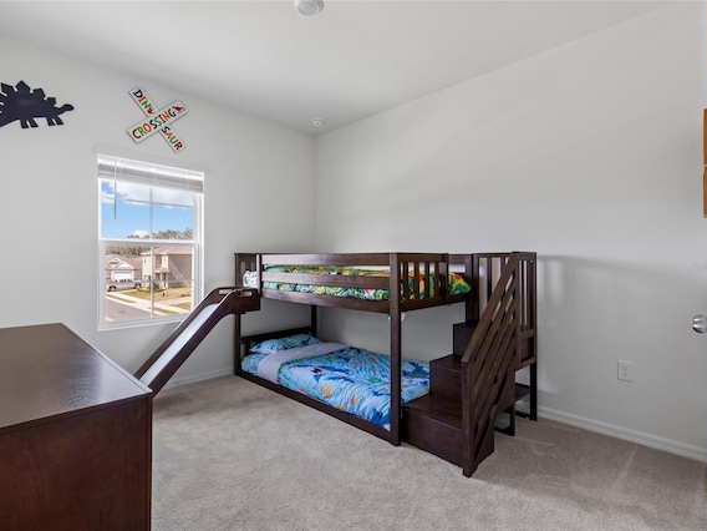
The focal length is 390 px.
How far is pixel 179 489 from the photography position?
6.05 feet

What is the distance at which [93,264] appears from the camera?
113 inches

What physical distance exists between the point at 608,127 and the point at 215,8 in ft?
8.14

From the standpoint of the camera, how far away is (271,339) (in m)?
3.83

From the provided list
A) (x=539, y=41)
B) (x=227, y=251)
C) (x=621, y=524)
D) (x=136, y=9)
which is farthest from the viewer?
(x=227, y=251)

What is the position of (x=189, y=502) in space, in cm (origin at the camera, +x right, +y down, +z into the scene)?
(-74, 107, 175)

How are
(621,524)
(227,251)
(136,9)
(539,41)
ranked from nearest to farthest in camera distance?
1. (621,524)
2. (136,9)
3. (539,41)
4. (227,251)

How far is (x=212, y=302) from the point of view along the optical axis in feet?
10.8

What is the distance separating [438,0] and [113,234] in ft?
9.11

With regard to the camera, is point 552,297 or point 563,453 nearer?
point 563,453

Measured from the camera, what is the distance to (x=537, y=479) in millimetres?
1989

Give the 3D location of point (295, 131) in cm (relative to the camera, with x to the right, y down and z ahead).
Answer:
(-63, -145, 424)

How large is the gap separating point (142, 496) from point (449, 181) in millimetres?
2977

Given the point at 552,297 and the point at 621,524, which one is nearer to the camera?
the point at 621,524

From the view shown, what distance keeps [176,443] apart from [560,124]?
3.20 m

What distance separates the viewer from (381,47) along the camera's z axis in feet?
8.77

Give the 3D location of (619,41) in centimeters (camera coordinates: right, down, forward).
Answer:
(163, -137, 249)

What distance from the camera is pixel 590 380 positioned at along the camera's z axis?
263 centimetres

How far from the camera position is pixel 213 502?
176 cm

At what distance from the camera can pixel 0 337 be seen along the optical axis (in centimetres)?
174

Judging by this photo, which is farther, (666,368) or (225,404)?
(225,404)

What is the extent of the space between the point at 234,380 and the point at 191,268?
3.55 ft

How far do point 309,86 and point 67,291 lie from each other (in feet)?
7.89
